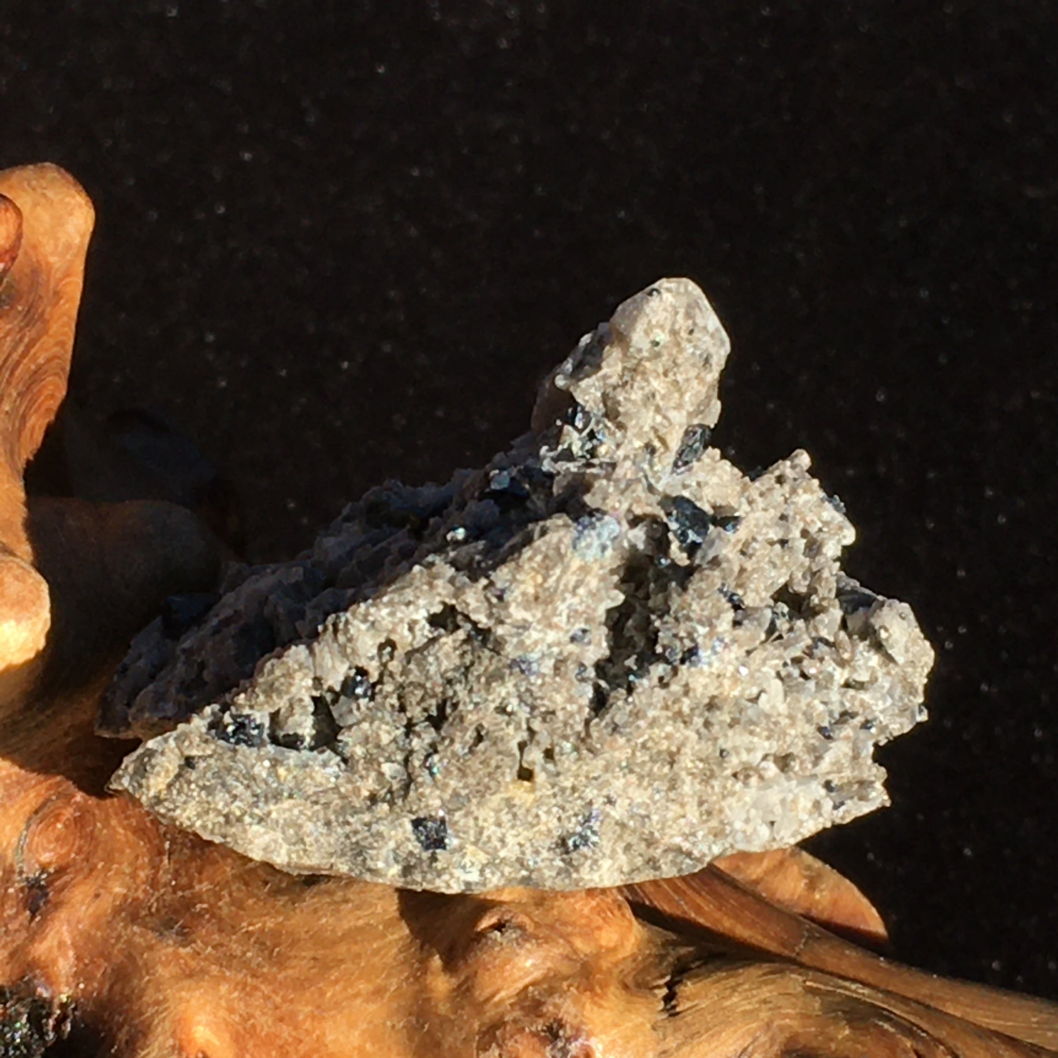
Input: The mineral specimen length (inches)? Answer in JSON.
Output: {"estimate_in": 1.6}
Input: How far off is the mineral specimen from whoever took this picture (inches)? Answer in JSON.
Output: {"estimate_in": 4.2}
